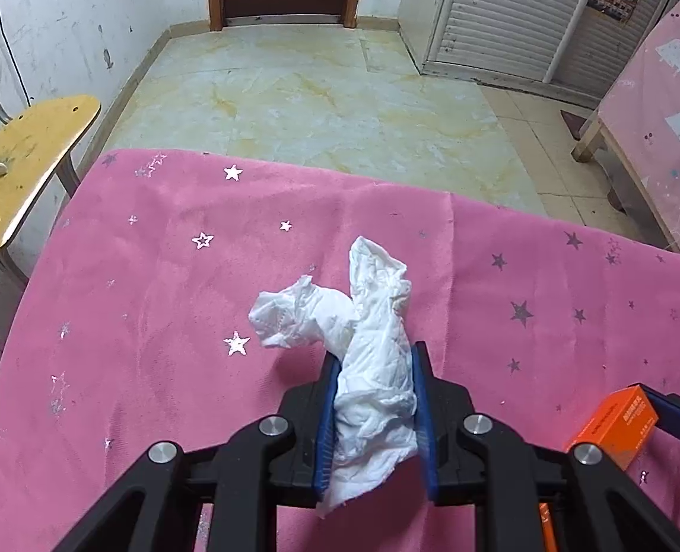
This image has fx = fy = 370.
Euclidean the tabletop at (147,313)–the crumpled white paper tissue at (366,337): 10 cm
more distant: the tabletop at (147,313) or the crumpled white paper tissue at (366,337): the tabletop
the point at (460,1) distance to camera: 125 cm
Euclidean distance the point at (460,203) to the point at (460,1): 167 cm
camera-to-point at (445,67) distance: 159 cm
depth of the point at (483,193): 124 cm
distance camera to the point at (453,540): 11 cm
